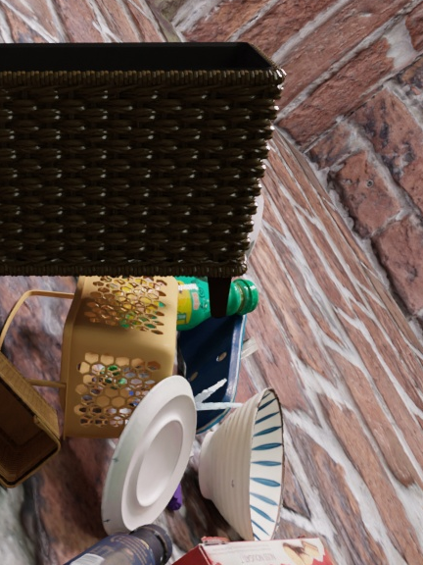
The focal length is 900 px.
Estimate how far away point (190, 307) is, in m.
1.038
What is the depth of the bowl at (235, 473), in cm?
98.5
